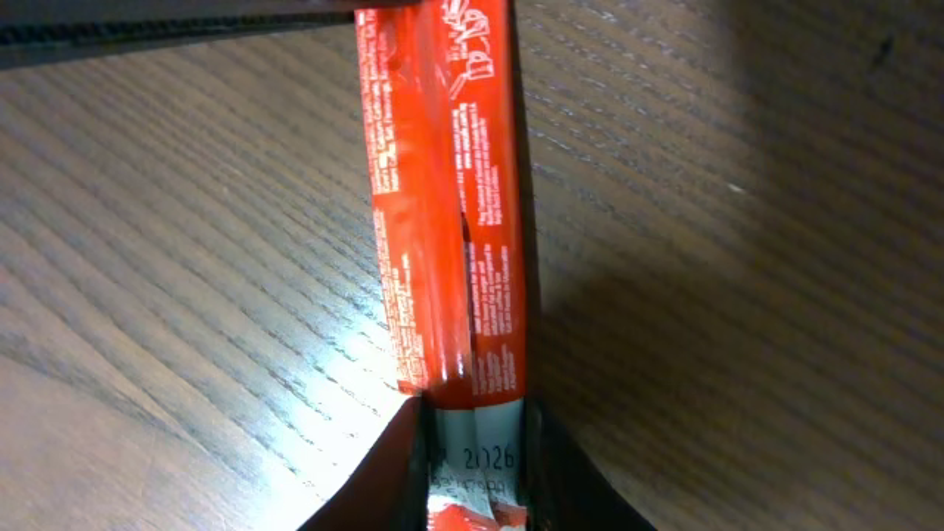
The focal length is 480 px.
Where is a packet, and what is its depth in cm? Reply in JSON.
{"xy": [434, 46], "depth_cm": 8.4}
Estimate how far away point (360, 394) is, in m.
0.108
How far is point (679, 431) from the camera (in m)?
0.093
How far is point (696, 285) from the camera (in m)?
0.090
